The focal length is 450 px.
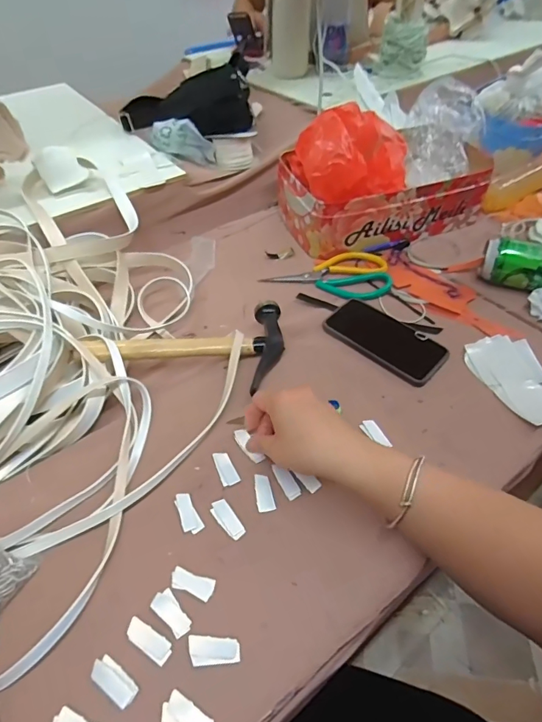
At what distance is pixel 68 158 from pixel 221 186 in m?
0.234

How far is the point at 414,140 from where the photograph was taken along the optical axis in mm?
765

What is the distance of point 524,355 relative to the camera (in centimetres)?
56.5

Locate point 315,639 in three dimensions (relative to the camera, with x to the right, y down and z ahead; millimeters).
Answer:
(35, 220, 358)

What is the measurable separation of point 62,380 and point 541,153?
92.2cm

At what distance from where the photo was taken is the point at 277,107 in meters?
0.894

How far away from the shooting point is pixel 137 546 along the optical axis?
0.396 m

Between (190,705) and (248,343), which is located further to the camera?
(248,343)

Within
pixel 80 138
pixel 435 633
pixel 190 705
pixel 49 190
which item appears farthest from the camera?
pixel 435 633

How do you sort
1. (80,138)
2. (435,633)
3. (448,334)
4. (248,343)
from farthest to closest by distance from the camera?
(435,633)
(80,138)
(448,334)
(248,343)

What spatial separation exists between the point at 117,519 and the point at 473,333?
1.593ft

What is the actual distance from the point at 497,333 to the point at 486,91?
594 mm

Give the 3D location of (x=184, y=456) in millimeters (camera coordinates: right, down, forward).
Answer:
(-87, 97, 455)

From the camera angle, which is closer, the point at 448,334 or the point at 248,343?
the point at 248,343

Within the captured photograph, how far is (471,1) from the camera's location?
43.53 inches

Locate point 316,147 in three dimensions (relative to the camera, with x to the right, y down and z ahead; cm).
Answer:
(6.4, -29.6, 62.5)

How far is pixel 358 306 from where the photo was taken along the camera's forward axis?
62.9cm

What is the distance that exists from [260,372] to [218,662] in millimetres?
271

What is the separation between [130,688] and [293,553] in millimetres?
157

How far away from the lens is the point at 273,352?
20.91 inches

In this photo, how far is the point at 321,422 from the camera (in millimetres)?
390

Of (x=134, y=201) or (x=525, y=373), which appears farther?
(x=134, y=201)

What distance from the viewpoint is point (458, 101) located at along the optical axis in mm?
757
